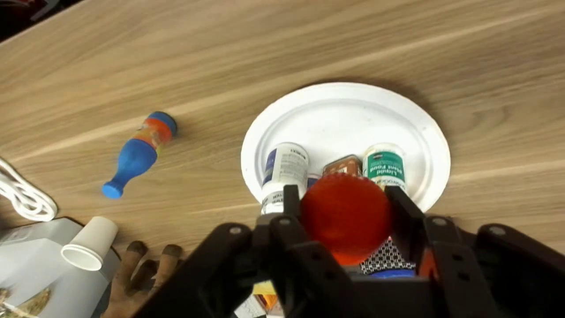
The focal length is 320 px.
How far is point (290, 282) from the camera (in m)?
0.102
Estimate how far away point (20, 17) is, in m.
1.170
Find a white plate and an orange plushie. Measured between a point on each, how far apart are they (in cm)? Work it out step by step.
White plate: pixel (340, 117), depth ≈ 32.4 cm
Orange plushie: pixel (346, 216), depth ≈ 14.2 cm
Difference in the image plane ≈ 7.4 cm
Depth difference = 32.4 - 14.2 = 18.2 cm
Total distance = √(difference in the image plane² + depth difference²) = √(7.4² + 18.2²) = 19.6 cm
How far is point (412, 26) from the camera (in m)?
0.259
